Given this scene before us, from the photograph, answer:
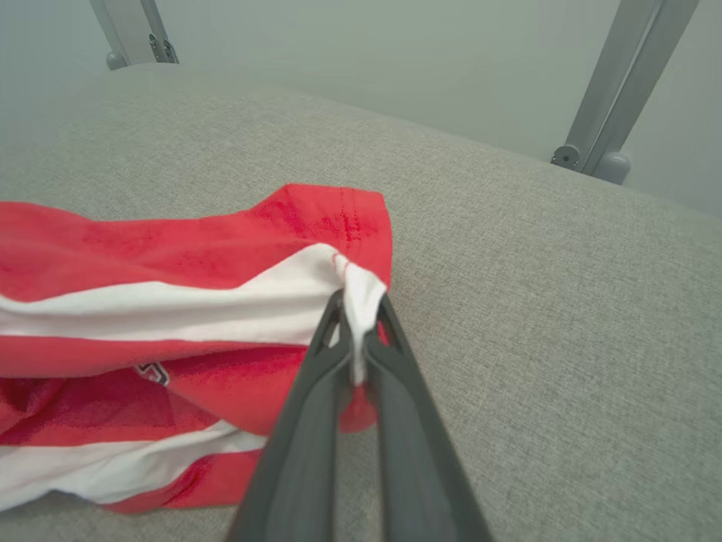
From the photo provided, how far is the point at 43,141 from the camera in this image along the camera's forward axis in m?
0.32

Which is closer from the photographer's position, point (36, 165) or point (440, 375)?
point (440, 375)

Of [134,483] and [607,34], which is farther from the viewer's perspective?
[607,34]

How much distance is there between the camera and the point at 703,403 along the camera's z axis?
0.16m

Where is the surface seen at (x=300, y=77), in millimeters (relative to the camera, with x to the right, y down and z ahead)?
(-115, -366, 687)

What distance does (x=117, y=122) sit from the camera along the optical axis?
33.7cm

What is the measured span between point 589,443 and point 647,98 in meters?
0.45

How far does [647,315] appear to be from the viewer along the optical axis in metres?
0.19

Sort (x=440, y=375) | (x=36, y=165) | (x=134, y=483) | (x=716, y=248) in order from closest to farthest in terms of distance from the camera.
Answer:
(x=134, y=483) < (x=440, y=375) < (x=716, y=248) < (x=36, y=165)

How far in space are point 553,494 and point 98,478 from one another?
0.563 feet

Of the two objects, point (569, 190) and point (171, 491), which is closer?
point (171, 491)

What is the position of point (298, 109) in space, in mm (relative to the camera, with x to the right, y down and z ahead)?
(-59, -152, 343)

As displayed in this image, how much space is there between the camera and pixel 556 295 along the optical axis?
0.20 metres

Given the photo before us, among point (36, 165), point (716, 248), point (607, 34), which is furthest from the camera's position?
point (607, 34)

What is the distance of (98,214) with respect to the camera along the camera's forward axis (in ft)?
0.82

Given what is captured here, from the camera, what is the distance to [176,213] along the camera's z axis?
0.820ft

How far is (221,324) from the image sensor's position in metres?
0.13

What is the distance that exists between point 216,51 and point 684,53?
78.3 centimetres

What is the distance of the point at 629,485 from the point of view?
14.3cm

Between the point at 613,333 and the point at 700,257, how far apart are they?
0.09m

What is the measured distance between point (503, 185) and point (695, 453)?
0.18 metres

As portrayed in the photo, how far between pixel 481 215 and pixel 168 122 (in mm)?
291

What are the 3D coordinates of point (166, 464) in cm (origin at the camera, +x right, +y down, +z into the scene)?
(-7.4, 7.4, 13.6)
